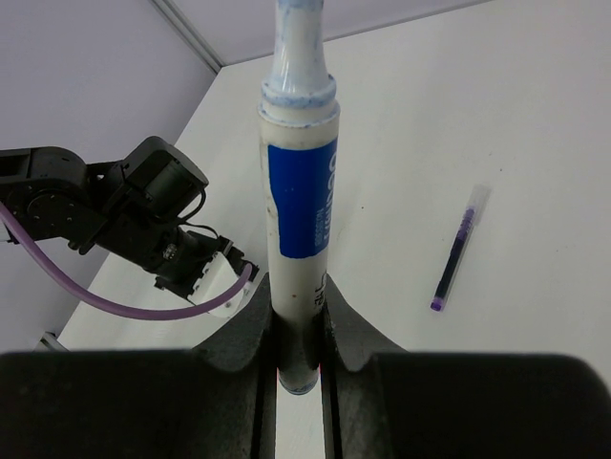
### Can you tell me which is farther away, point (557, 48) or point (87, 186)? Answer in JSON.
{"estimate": "point (557, 48)"}

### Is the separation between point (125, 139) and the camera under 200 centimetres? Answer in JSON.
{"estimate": true}

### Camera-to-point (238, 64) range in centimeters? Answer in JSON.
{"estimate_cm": 87.9}

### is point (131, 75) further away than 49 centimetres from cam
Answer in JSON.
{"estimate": true}

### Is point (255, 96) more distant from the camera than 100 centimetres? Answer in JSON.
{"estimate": false}

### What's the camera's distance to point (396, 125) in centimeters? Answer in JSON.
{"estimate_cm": 50.6}

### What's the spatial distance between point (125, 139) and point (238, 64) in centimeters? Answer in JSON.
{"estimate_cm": 31.1}

